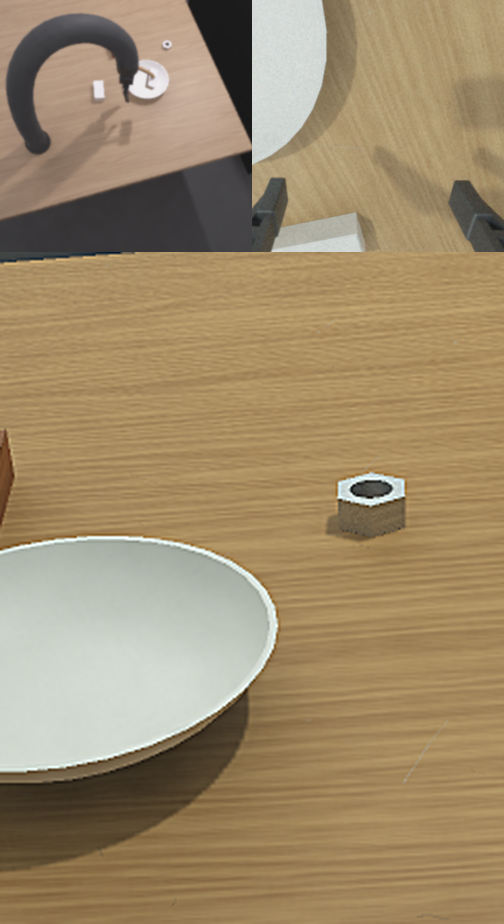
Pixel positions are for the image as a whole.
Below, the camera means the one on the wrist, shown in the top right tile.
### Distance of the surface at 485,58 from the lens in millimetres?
I'd estimate 184 millimetres.

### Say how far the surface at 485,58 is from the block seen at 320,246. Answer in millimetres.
It's about 186 millimetres.

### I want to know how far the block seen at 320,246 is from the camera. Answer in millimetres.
Looks like 199 millimetres.

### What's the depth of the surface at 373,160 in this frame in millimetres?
I'd say 204 millimetres.

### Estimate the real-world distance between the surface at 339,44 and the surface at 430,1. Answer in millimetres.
~61 millimetres

